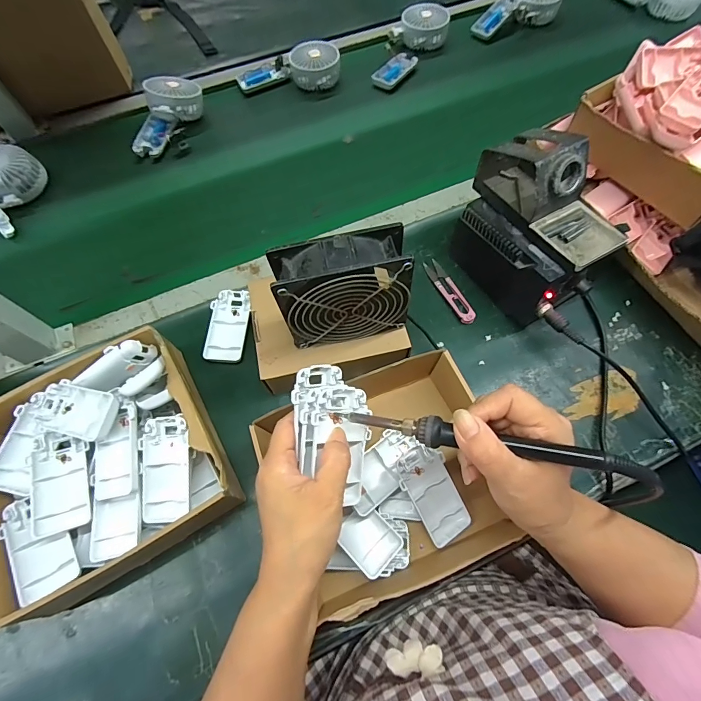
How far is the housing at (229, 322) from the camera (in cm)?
46.8
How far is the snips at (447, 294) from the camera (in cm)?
49.0
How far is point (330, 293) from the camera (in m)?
0.34
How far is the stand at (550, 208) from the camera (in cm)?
39.8
